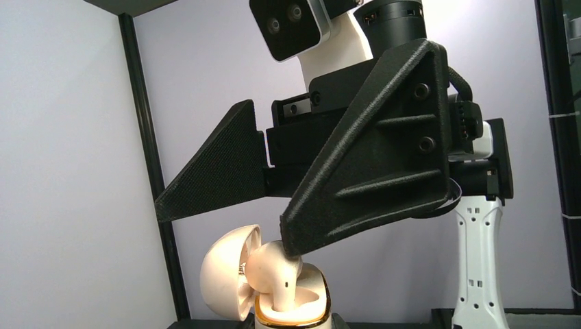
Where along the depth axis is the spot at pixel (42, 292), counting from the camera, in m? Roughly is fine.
0.58
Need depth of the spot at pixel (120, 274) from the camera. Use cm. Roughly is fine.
75
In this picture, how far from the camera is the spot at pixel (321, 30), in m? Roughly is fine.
0.16
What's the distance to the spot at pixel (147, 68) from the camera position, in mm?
873
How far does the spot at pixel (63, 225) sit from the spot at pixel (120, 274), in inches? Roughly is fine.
8
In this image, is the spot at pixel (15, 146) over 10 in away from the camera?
Yep
